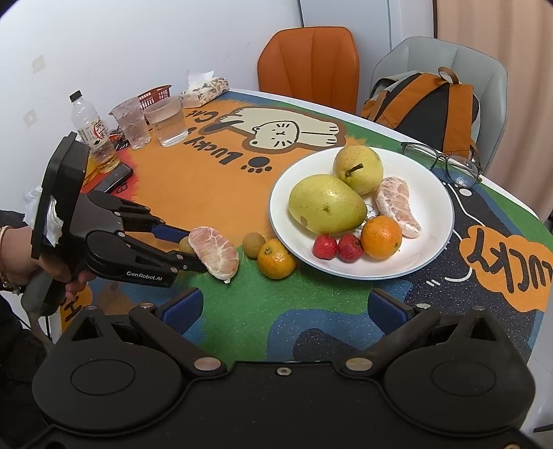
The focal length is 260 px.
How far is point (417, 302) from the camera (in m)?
0.218
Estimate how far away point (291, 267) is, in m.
0.244
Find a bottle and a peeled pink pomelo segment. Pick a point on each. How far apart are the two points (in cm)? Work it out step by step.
Bottle: at (92, 131), depth ≈ 44.2 cm
Peeled pink pomelo segment: at (216, 257), depth ≈ 25.5 cm
Offset in the image plane ≈ 45.1 cm
Depth offset = 44.2 - 25.5 = 18.7 cm
Distance = sqrt(offset in the image plane^2 + depth offset^2) = sqrt(45.1^2 + 18.7^2) = 48.8 cm
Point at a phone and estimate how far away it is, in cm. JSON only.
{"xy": [116, 178], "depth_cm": 45.9}
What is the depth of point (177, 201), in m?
0.378
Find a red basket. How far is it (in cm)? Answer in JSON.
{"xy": [156, 95], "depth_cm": 75.0}
